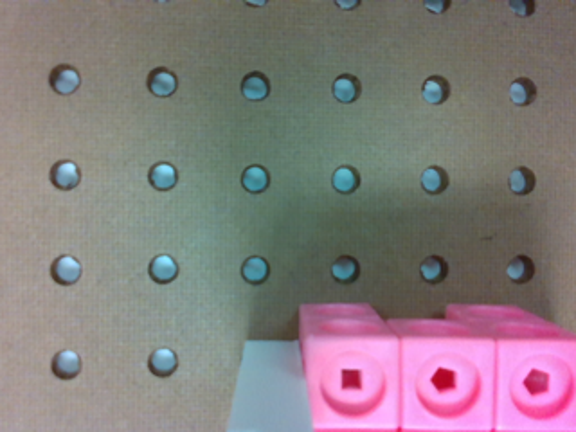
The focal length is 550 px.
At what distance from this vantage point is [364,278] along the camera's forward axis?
15.6 cm

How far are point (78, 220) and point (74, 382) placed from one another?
4.3 cm

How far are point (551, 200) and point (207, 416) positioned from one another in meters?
0.12

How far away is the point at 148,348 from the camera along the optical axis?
0.495 ft

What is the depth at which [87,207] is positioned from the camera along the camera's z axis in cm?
14.9

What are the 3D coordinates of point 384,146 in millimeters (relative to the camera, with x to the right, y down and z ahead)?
(27, -19, 156)

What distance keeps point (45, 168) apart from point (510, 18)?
135 mm

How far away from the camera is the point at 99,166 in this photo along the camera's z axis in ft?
0.49

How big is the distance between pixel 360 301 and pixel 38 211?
0.09 metres

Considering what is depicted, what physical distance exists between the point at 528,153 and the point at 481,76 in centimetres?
2.6

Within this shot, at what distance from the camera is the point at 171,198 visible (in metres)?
0.15

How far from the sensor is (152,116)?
150 millimetres

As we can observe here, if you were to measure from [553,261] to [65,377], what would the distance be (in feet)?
0.46

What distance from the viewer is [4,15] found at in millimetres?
146

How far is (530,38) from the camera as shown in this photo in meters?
0.16

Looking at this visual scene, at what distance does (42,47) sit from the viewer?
0.15 meters

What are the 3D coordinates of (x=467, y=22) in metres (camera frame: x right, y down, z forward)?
(0.050, -0.054, 0.157)

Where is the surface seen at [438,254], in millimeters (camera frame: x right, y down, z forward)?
(42, 11, 158)
